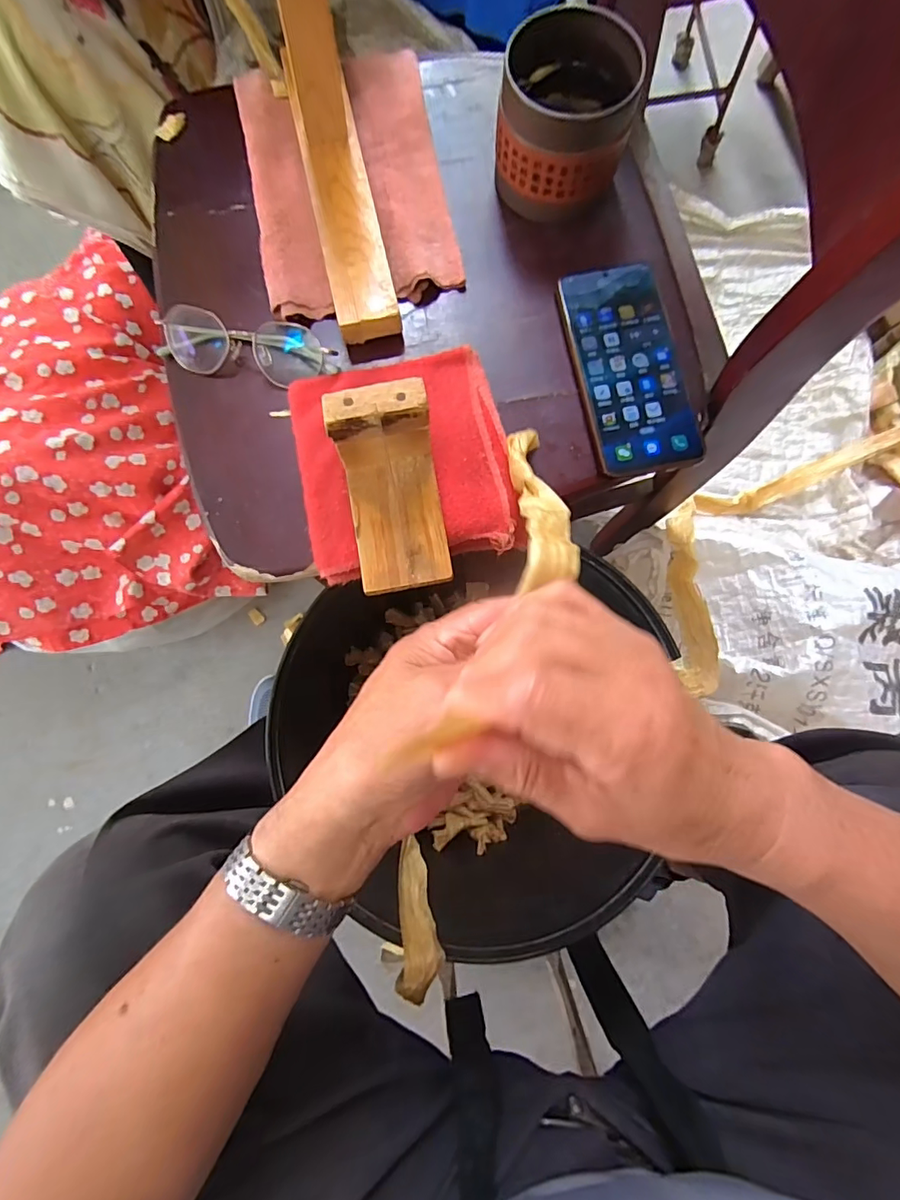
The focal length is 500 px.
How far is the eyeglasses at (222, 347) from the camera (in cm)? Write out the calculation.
Edge pixels: (163, 336), (341, 365)
Physical span across the line of sight ≈ 13.4 cm
Span in the image = √((341 − 163)² + (365 − 336)²) = 180 px
Depth = focal length × physical span / span in the image = 500 × 13.4 / 180 = 37.2 cm
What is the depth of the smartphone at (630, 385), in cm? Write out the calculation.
Edge pixels: (601, 269), (656, 473)
Physical span across the line of sight ≈ 15.7 cm
Span in the image = √((656 − 601)² + (473 − 269)²) = 211 px
Depth = focal length × physical span / span in the image = 500 × 15.7 / 211 = 37.2 cm
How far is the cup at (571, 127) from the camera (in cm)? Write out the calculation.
Edge pixels: (582, 8), (554, 222)
Physical span across the line of sight ≈ 15.9 cm
Span in the image = √((582 − 554)² + (222 − 8)²) = 216 px
Depth = focal length × physical span / span in the image = 500 × 15.9 / 216 = 36.8 cm
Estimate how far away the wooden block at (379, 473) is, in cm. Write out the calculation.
Edge pixels: (372, 384), (408, 589)
Physical span across the line of sight ≈ 13.0 cm
Span in the image = √((408 − 372)² + (589 − 384)²) = 208 px
Depth = focal length × physical span / span in the image = 500 × 13.0 / 208 = 31.2 cm
